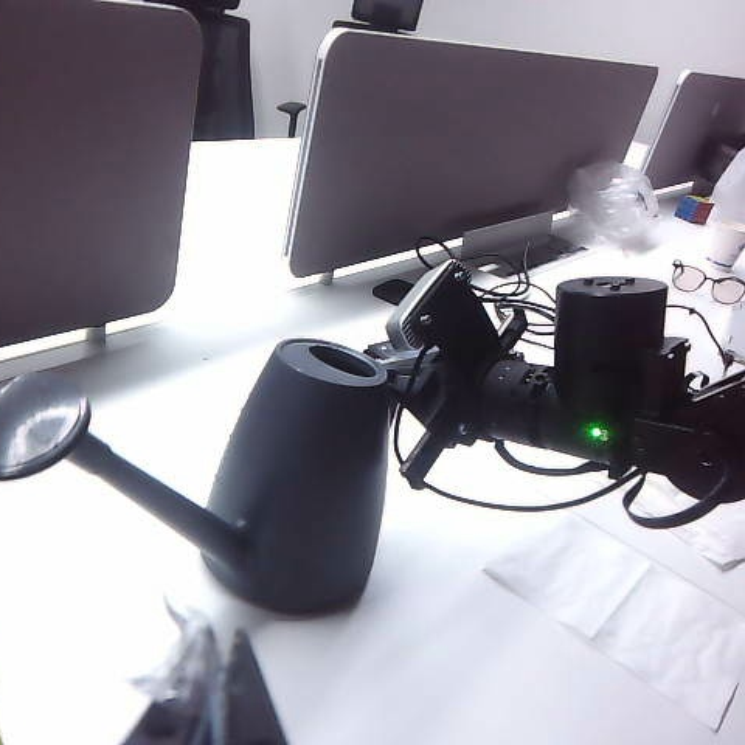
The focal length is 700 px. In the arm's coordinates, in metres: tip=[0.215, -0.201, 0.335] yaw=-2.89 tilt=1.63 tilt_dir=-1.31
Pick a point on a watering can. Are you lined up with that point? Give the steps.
Watering can: pixel (300, 464)
Going straight down, the gripper lands: below the picture
Offset right in the picture ≈ 0.034 m
Offset up in the picture ≈ 0.325 m
Picture right, in the arm's axes = (cos(yaw), sin(yaw)) = (cos(-2.89), sin(-2.89)) = (-0.969, -0.249)
Picture up, in the arm's axes = (-sin(yaw), cos(yaw)) = (0.249, -0.969)
Move = offset right × picture right + offset up × picture up = 0.034 × (-0.969, -0.249) + 0.325 × (0.249, -0.969) = (0.048, -0.323) m
New position = tip + move = (0.215, -0.201) + (0.048, -0.323) = (0.263, -0.524) m
Distance to move = √(0.048² + (-0.323)²) = 0.327 m
Lined up (within 0.02 m)? 0.327 ≥ 0.02, so no
